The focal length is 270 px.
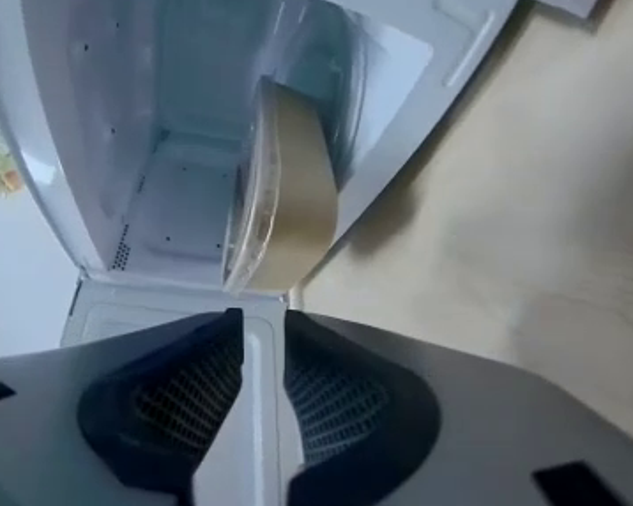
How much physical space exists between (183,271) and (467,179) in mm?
275

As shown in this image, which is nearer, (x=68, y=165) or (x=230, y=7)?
(x=68, y=165)

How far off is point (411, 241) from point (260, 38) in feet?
1.08

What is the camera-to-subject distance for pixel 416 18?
0.268 feet

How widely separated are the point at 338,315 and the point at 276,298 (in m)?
0.09

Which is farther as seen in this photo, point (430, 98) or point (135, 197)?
point (135, 197)

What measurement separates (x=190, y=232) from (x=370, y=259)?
214 millimetres

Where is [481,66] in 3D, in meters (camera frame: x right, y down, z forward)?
(0.099, -0.096, 0.119)

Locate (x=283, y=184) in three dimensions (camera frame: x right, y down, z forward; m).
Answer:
(-0.015, -0.032, 0.125)

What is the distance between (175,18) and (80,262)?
0.32 meters

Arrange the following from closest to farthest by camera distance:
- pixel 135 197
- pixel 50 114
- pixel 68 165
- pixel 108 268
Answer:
pixel 50 114 → pixel 68 165 → pixel 108 268 → pixel 135 197

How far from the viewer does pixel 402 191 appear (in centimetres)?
18.9

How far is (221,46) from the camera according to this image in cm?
28.0

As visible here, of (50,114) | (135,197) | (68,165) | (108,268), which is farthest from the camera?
(135,197)

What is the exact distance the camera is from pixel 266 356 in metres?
0.29

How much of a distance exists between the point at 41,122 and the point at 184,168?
0.29 meters

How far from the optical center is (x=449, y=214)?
0.15 m

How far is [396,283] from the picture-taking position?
0.20 meters

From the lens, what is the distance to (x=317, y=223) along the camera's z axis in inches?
5.48

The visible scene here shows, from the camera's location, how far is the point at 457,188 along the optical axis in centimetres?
14.9

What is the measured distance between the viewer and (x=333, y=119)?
180 millimetres

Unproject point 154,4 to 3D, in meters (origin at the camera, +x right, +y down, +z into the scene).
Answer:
(-0.180, -0.281, 0.183)
